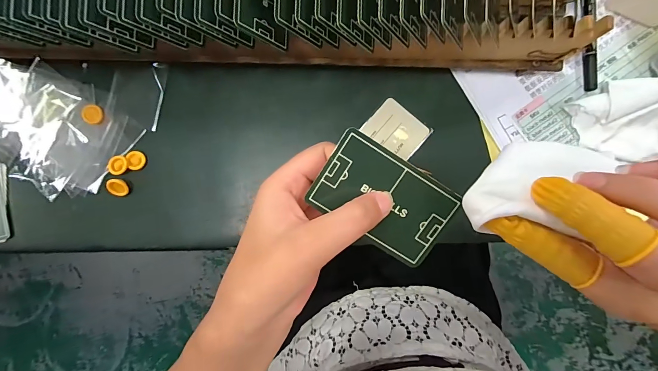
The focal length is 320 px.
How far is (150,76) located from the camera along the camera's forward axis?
33.2cm

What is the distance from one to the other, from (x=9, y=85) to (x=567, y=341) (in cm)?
142.5

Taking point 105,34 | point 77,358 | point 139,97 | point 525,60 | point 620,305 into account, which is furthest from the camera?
point 77,358

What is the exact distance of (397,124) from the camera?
1.044 feet

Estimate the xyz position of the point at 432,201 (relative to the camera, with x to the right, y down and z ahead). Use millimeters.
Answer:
(64, 10, 193)

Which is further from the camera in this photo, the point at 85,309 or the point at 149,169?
the point at 85,309

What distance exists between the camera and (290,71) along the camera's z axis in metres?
0.326

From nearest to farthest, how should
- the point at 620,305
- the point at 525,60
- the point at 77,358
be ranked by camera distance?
1. the point at 620,305
2. the point at 525,60
3. the point at 77,358

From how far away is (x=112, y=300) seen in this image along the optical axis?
45.92 inches

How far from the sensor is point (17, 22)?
0.771 ft

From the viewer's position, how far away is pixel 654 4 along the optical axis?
0.921ft

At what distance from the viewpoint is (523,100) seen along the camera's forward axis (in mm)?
311

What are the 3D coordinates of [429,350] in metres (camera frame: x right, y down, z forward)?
(0.112, 0.184, 0.352)

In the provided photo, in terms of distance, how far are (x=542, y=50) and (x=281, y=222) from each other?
0.269 metres

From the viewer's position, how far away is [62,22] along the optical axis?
0.745 ft

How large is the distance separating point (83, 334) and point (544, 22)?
4.905 feet

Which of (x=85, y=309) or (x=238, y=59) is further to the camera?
(x=85, y=309)

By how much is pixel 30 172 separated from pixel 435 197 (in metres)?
0.405

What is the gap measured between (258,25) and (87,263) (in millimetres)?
1326

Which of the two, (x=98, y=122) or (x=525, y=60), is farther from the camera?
(x=98, y=122)

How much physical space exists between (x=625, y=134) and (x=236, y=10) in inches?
14.21

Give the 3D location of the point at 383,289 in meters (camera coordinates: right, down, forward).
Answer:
(0.073, 0.139, 0.422)

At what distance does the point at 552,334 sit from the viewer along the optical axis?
3.332 feet
